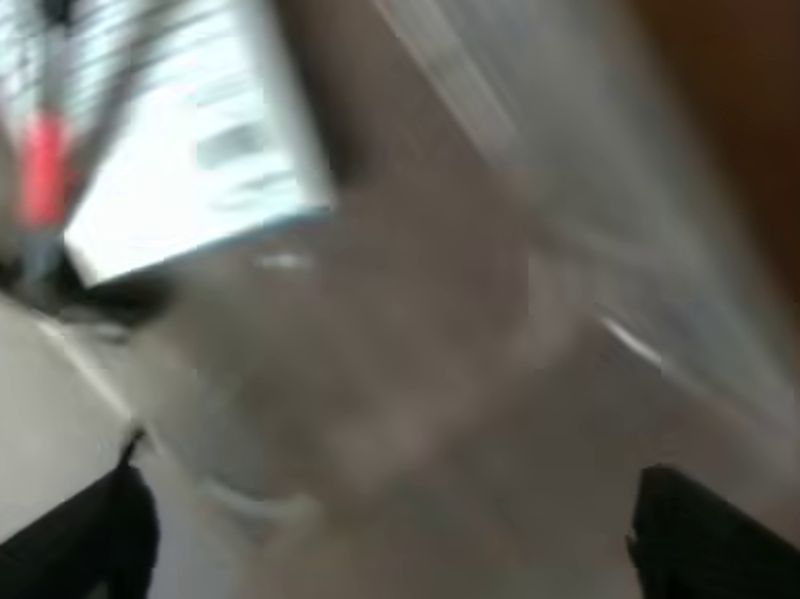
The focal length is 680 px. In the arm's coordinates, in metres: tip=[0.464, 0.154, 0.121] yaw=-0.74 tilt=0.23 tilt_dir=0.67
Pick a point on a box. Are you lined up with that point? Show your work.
Box: at (181, 133)
Spot straight below the gripper: (376, 299)
Error right in the image ≈ -0.053 m
Error up in the image ≈ 0.054 m
Image right, in the arm's axes = (cos(yaw), sin(yaw)) = (cos(-0.74), sin(-0.74)) = (0.738, -0.674)
Image up, in the arm's axes = (-sin(yaw), cos(yaw)) = (0.674, 0.738)
Move = error right · image right + error up · image up = -0.053 · (0.738, -0.674) + 0.054 · (0.674, 0.738) = (-0.003, 0.076) m
Goal = tip + move = (0.464, 0.154) + (-0.003, 0.076) = (0.461, 0.230) m
Length of the move = √((-0.003)² + 0.076²) = 0.076 m
Lined up (within 0.02 m)? 0.076 ≥ 0.02, so no
